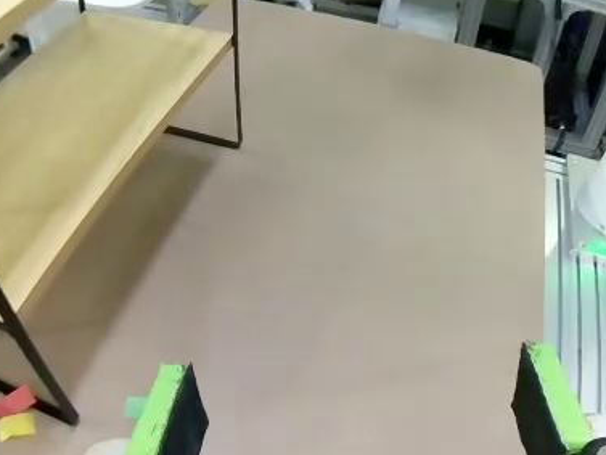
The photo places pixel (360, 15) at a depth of 269.4 cm.
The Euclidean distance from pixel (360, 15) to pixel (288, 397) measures 250.1 cm.
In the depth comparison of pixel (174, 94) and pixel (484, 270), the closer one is pixel (174, 94).
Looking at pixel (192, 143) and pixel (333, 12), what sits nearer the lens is pixel (192, 143).
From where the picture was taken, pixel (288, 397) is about 50.8 cm away.
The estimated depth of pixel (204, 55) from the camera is 57.8 cm.
